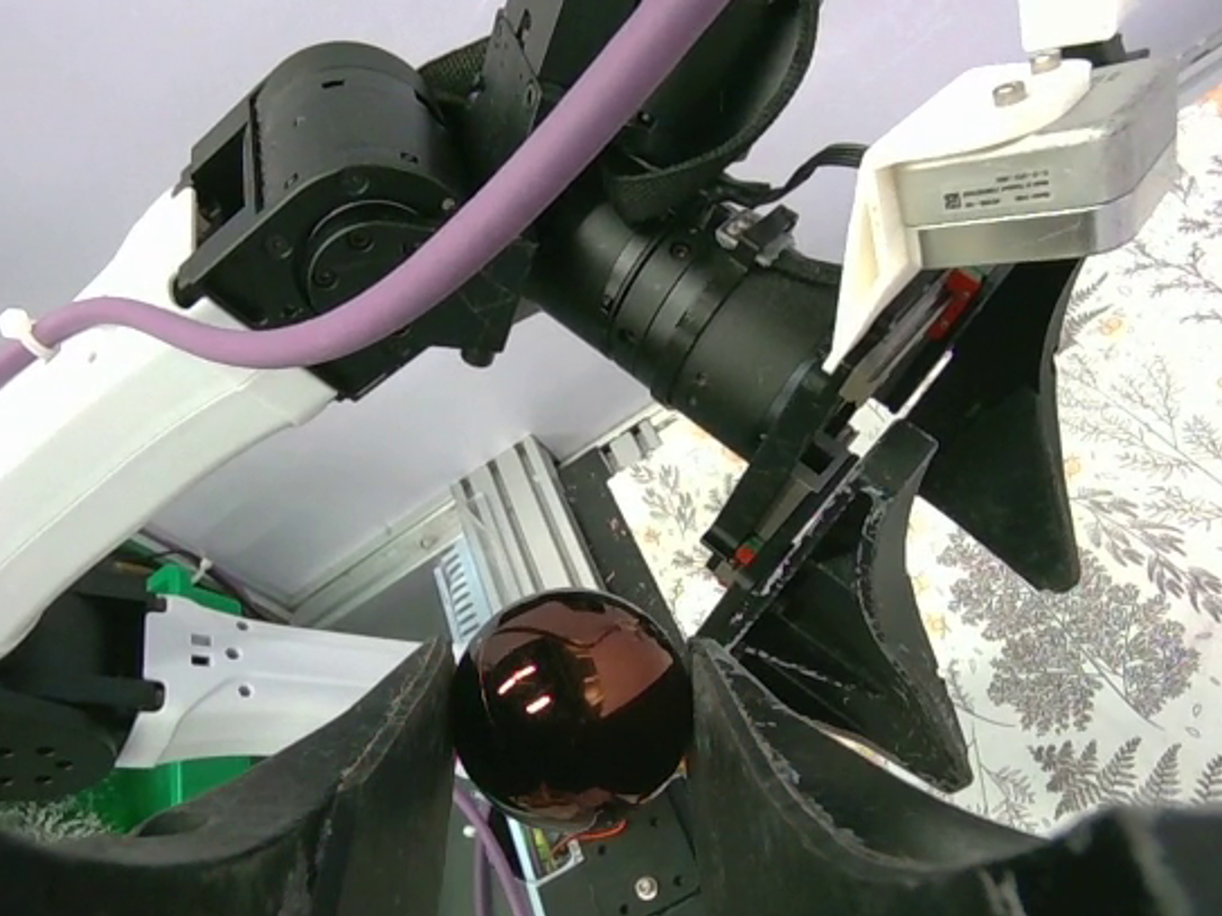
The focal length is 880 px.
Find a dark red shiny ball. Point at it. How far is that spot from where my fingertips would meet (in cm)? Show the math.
Where the fingertips would meet: at (565, 664), depth: about 14.9 cm
Dark red shiny ball: at (570, 687), depth: about 12.2 cm
Forward = object depth - fingertip depth = 12.2 - 14.9 = -2.7 cm
Right of the fingertips: about 0.1 cm
Down from the fingertips: about 0.0 cm
Distance = sqrt(forward^2 + right^2 + down^2) = sqrt((-2.7)^2 + 0.1^2 + 0.0^2) = 2.7 cm
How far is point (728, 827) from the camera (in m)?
0.072
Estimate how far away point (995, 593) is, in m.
0.535
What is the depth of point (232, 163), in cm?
23.9
